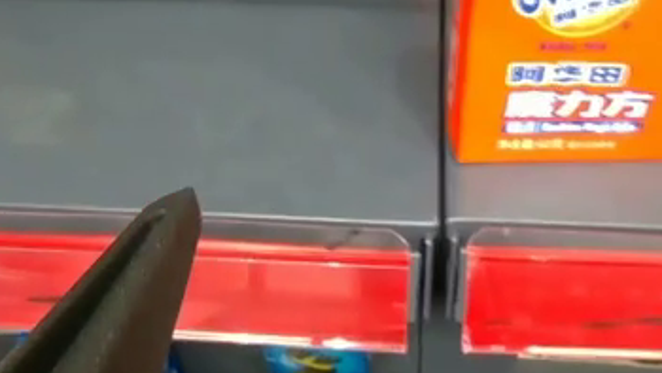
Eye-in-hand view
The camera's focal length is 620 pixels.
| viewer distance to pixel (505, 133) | 22.6 cm |
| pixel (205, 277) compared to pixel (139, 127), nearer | pixel (205, 277) |
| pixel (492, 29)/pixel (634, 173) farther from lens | pixel (634, 173) |
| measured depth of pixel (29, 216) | 23.7 cm |
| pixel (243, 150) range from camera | 25.3 cm |
